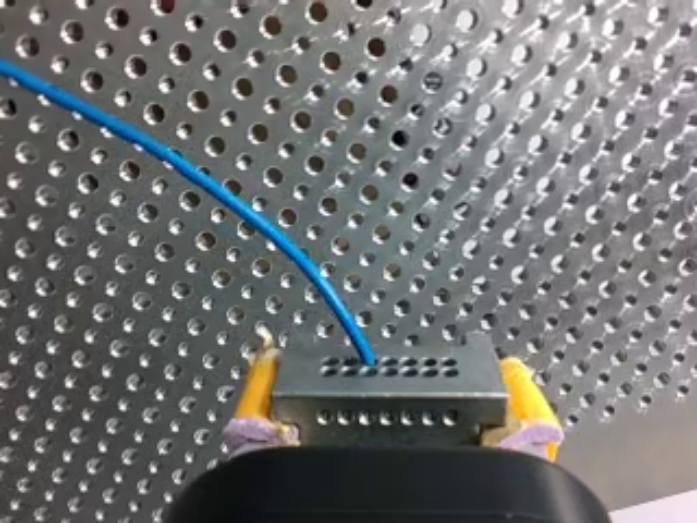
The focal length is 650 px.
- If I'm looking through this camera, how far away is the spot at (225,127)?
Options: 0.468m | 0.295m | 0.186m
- 0.295m
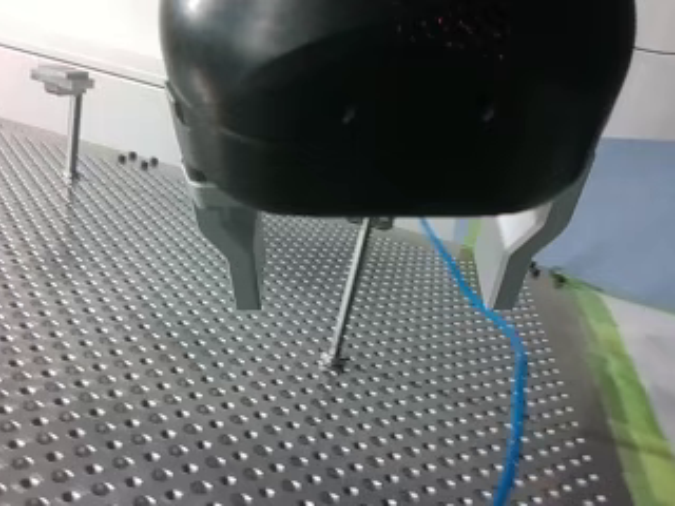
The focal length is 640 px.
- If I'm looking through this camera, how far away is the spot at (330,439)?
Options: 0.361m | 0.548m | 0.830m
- 0.361m
